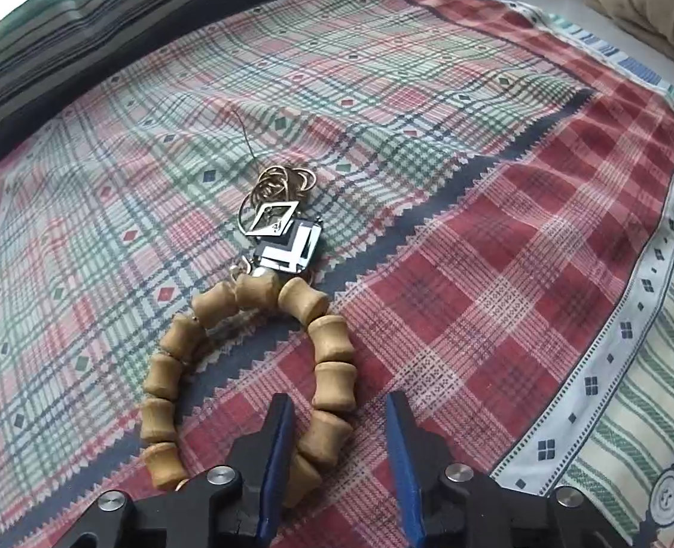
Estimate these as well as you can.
I'm checking: the spot at <472, 101> further than 40cm from the camera? Answer in JSON.
Answer:
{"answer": false}
If I'm looking through this camera, how far away is the spot at <633, 218>? Give it in cm. Answer in JSON.
Answer:
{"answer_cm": 15.4}
Can you tell how far the spot at <366, 11> is from the camera? Give it in cm. Answer in JSON.
Answer:
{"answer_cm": 32.5}
I'd like to know the distance between the spot at <497, 478> and the spot at <472, 101>. Give it in cm. Answer in JSON.
Answer:
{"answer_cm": 21.4}
